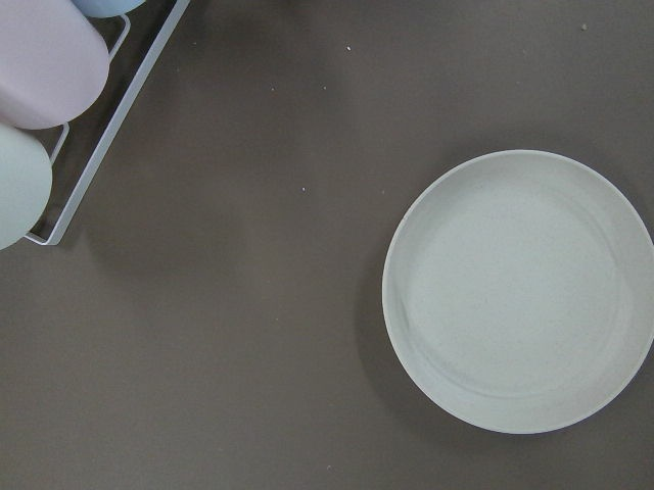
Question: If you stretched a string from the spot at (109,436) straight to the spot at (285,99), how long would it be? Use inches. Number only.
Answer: 11.2

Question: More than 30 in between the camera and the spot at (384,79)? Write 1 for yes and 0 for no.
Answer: 0

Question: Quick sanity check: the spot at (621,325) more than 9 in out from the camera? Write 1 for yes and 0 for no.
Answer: 1

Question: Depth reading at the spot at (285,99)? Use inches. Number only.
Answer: 14.1

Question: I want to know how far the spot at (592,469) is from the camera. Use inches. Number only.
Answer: 14.2

